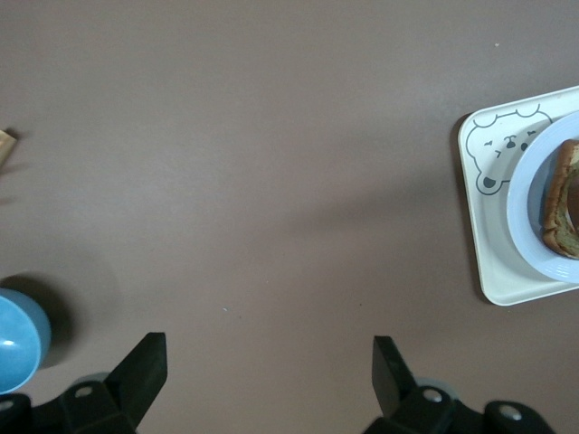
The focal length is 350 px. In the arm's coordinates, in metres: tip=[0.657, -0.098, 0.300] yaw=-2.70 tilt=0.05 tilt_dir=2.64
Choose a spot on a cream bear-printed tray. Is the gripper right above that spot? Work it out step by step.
Cream bear-printed tray: at (495, 135)
Spot straight below the gripper: (278, 239)
Gap right in the image ≈ 0.283 m
Gap up in the image ≈ 0.131 m
Image right, in the arm's axes = (cos(yaw), sin(yaw)) = (cos(-2.70), sin(-2.70)) = (-0.904, -0.427)
Image up, in the arm's axes = (-sin(yaw), cos(yaw)) = (0.427, -0.904)
Move = gap right × image right + gap up × image up = 0.283 × (-0.904, -0.427) + 0.131 × (0.427, -0.904) = (-0.200, -0.239) m
Goal = tip + move = (0.657, -0.098) + (-0.200, -0.239) = (0.457, -0.337) m
Length of the move = √((-0.200)² + (-0.239)²) = 0.312 m
Lined up (within 0.02 m)? 0.312 ≥ 0.02, so no
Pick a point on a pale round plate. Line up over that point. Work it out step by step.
Pale round plate: at (536, 166)
Spot straight below the gripper: (278, 239)
Gap right in the image ≈ 0.321 m
Gap up in the image ≈ 0.088 m
Image right, in the arm's axes = (cos(yaw), sin(yaw)) = (cos(-2.70), sin(-2.70)) = (-0.904, -0.427)
Image up, in the arm's axes = (-sin(yaw), cos(yaw)) = (0.427, -0.904)
Move = gap right × image right + gap up × image up = 0.321 × (-0.904, -0.427) + 0.088 × (0.427, -0.904) = (-0.253, -0.217) m
Goal = tip + move = (0.657, -0.098) + (-0.253, -0.217) = (0.404, -0.315) m
Length of the move = √((-0.253)² + (-0.217)²) = 0.333 m
Already lined up (within 0.02 m)? 0.333 ≥ 0.02, so no
